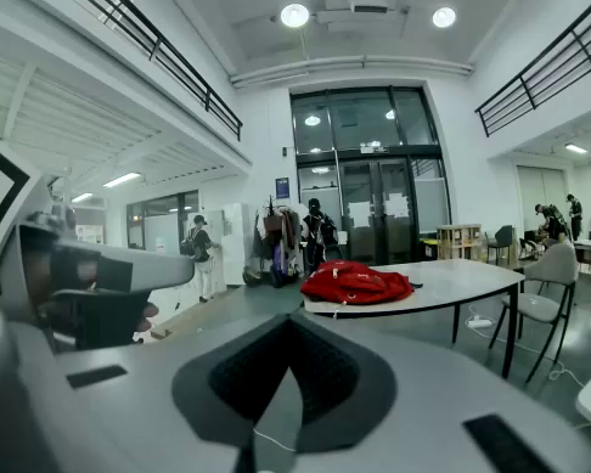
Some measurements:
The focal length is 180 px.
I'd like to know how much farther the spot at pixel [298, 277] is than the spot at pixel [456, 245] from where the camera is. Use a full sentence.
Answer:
Measured from the camera, the spot at pixel [298, 277] sits behind the spot at pixel [456, 245] by 137cm.
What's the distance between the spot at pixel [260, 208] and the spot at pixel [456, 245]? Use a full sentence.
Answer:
Between the spot at pixel [260, 208] and the spot at pixel [456, 245], the distance is 342cm.
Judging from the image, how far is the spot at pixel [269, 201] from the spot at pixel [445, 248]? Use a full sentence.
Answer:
The distance separating the spot at pixel [269, 201] and the spot at pixel [445, 248] is roughly 324cm.
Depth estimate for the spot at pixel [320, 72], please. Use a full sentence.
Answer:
The range from the camera to the spot at pixel [320, 72] is 349cm.
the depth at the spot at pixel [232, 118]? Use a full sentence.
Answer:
The spot at pixel [232, 118] appears at a camera distance of 350cm.
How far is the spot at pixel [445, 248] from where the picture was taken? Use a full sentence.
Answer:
In camera coordinates, the spot at pixel [445, 248] has a depth of 258cm.
